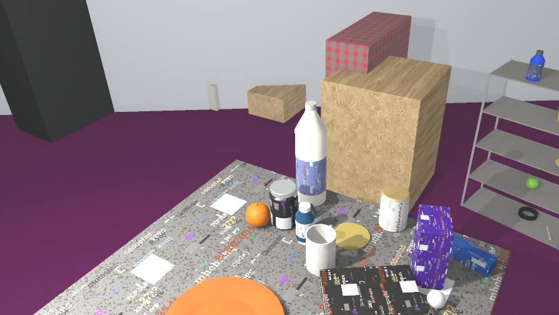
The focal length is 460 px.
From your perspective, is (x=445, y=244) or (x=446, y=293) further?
(x=446, y=293)

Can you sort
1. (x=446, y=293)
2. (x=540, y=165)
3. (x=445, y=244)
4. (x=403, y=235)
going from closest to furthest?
(x=445, y=244) → (x=446, y=293) → (x=403, y=235) → (x=540, y=165)

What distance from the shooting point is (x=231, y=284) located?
3.554 feet

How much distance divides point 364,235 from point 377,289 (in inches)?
8.31

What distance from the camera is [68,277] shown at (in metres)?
2.417

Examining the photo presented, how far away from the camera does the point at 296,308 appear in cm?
103.2

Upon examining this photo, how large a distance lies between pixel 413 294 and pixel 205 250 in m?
0.530

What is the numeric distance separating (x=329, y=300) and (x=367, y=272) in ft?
0.415

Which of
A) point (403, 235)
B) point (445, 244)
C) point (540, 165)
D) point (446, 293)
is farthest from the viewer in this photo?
point (540, 165)

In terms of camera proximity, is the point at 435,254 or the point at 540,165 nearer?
the point at 435,254

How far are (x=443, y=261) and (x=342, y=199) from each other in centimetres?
40.7

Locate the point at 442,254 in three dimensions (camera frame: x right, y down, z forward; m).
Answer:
(0.356, 0.210, 1.000)

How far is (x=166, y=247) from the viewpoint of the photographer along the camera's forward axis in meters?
1.220

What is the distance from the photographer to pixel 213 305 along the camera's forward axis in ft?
3.425

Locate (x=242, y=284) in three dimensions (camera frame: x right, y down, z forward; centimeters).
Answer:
(-8.7, 29.9, 108.0)

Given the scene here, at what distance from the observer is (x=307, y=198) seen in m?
1.326

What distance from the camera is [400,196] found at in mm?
1183

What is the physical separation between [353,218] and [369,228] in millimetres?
57

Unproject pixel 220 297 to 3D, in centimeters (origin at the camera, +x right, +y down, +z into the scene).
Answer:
(-13.6, 32.4, 106.0)

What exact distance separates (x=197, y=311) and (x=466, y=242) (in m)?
0.667

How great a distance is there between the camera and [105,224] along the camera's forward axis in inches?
109.29

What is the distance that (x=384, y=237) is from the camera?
121.7 centimetres

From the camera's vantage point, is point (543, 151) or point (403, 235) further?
point (543, 151)
